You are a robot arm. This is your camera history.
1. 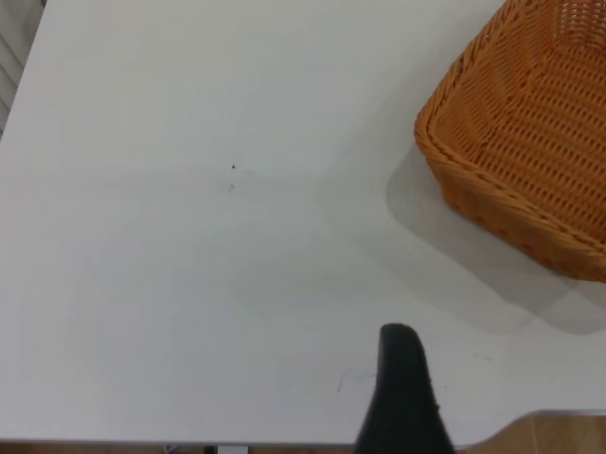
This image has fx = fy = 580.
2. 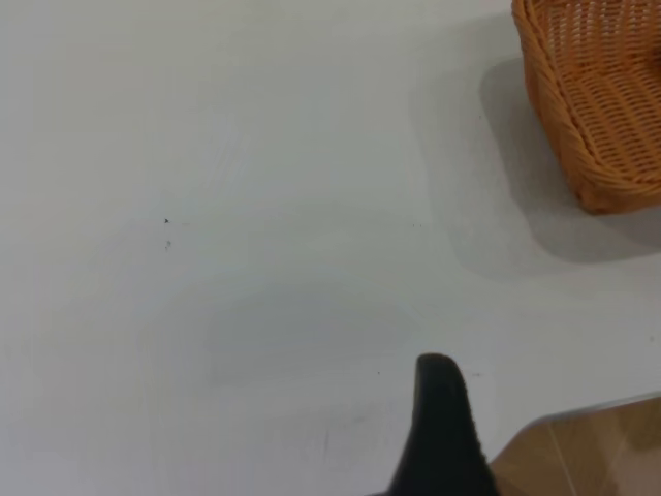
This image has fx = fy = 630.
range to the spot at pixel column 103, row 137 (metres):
0.539
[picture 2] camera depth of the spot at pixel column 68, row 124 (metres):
0.547
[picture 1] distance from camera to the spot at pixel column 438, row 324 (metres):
0.443
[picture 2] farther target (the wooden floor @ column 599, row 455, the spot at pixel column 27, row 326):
wooden floor @ column 599, row 455
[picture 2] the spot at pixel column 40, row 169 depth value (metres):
0.527
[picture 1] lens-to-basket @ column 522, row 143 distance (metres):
0.516
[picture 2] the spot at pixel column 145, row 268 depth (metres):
0.482
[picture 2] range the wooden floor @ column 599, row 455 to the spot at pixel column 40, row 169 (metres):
0.968
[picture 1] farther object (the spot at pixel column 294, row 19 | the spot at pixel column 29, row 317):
spot at pixel column 294, row 19
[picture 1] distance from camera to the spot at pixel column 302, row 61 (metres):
0.568
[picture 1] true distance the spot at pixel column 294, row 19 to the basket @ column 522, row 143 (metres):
0.257
